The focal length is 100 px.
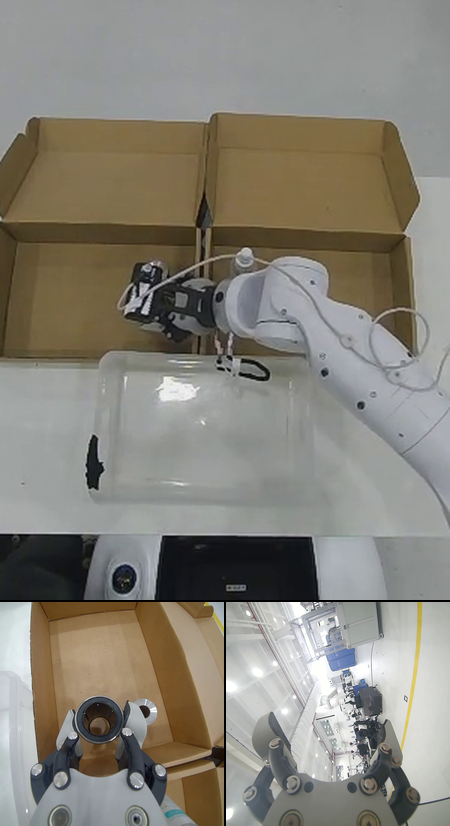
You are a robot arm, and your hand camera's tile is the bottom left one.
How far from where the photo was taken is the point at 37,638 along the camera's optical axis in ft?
0.468

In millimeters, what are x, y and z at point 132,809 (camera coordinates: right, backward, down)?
(10, -49, 46)

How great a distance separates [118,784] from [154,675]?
20.5 centimetres

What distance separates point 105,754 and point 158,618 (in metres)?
0.257

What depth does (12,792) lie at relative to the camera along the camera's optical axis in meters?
0.157

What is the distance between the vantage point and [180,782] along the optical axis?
0.186 metres

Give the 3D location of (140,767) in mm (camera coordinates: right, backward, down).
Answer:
(18, -67, 34)

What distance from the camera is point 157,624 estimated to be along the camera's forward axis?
17.2 cm

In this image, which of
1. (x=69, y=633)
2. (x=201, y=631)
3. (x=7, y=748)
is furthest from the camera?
(x=201, y=631)

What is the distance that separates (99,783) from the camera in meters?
0.057

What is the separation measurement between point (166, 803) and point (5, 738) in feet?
0.912

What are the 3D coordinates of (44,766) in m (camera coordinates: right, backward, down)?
(-0.048, -0.067, 0.037)

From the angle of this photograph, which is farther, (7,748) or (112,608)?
(112,608)

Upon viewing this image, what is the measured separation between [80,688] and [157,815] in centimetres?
19.0

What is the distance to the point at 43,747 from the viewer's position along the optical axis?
0.119 metres

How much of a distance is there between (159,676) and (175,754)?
0.456ft

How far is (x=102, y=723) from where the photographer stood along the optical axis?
18.5 centimetres

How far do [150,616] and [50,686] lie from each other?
0.756ft

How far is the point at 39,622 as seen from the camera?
153 millimetres

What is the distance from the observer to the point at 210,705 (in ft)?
0.474

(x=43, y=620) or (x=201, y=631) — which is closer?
(x=43, y=620)

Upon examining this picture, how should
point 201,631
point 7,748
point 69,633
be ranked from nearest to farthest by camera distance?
point 7,748 → point 69,633 → point 201,631
